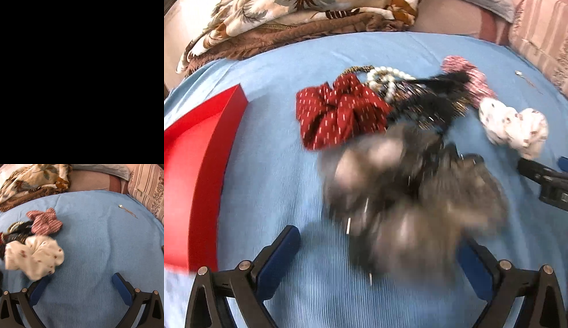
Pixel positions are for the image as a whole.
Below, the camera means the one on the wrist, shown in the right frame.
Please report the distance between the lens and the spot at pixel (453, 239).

58 mm.

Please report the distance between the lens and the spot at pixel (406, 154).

98 mm.

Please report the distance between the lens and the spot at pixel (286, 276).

94 mm.

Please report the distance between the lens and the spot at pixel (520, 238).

96 mm.

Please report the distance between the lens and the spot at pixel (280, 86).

227 mm.

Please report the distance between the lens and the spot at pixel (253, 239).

109 mm.

